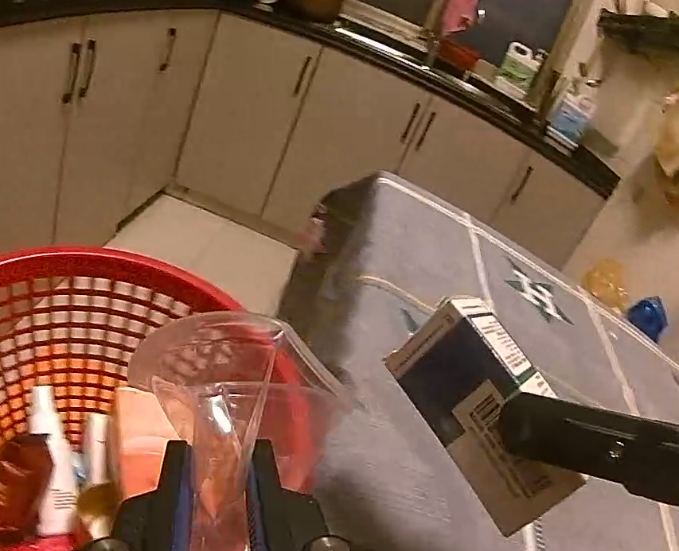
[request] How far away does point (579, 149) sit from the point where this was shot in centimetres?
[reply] ~180.4 centimetres
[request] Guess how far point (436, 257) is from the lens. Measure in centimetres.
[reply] ~47.2 centimetres
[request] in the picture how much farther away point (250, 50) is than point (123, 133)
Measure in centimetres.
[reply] ~30.8 centimetres
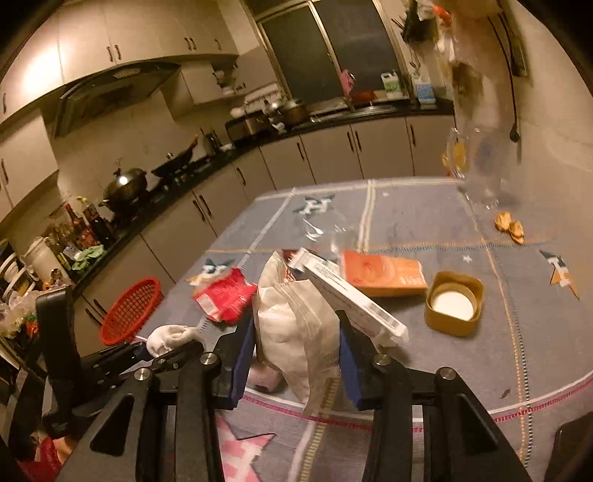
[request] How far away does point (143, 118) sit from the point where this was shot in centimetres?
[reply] ~118.8 centimetres
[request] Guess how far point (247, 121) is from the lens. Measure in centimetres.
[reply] ~146.9 centimetres
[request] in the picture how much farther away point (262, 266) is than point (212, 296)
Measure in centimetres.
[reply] ~6.6 centimetres
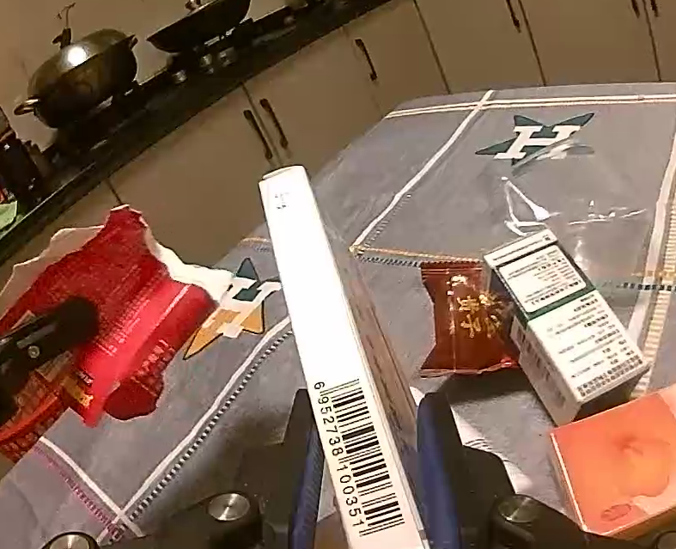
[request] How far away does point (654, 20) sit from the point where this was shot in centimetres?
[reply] ~108.8 centimetres
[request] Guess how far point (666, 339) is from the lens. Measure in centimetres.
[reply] ~20.7 centimetres
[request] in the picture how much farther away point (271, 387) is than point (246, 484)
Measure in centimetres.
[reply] ~20.3 centimetres
